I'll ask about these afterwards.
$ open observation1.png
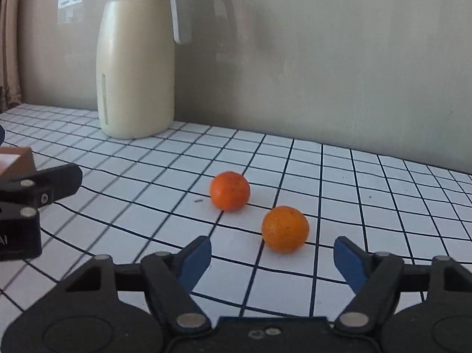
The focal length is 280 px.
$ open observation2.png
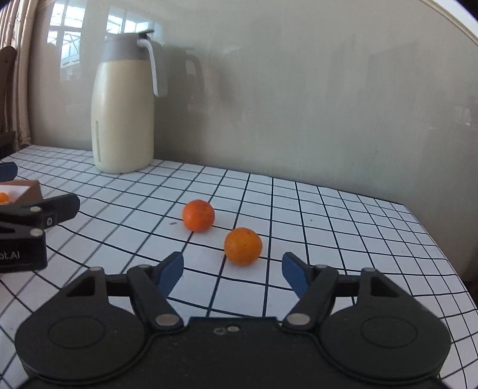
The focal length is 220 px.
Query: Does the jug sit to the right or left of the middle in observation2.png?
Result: left
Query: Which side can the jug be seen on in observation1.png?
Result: left
